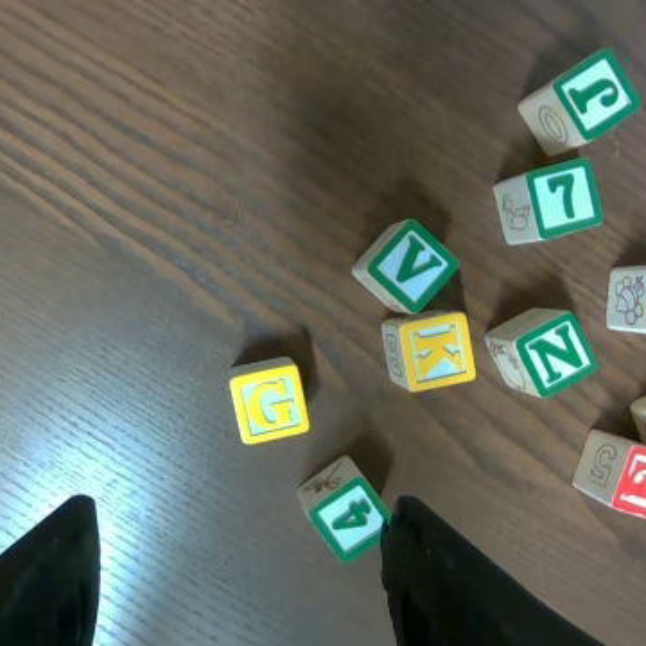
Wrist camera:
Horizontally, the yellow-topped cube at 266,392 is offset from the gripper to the right.
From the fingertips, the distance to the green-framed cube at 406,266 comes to 18.0 centimeters.
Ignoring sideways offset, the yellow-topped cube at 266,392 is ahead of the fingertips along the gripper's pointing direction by 14.2 centimeters.
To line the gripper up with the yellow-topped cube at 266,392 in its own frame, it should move 1.3 centimeters to the right and 6.4 centimeters down.
